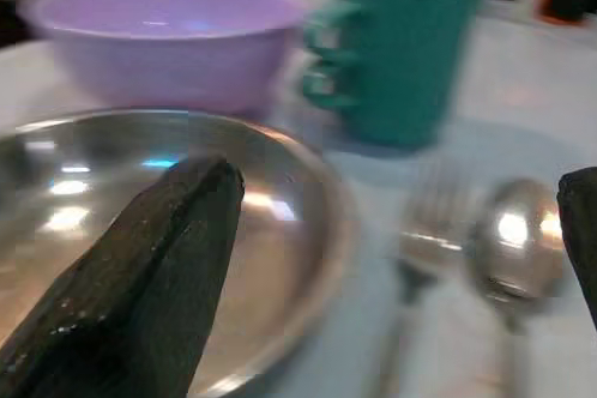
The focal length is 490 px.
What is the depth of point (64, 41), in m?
0.222
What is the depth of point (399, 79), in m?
0.249
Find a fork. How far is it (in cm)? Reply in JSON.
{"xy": [436, 204], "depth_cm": 23.1}
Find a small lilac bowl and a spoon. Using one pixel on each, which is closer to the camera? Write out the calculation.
Small lilac bowl: at (223, 54), depth: about 22.5 cm
Spoon: at (513, 249), depth: about 19.5 cm
Comparison: 19.5 < 22.5
Closer to the camera: spoon
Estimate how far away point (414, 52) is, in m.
0.241
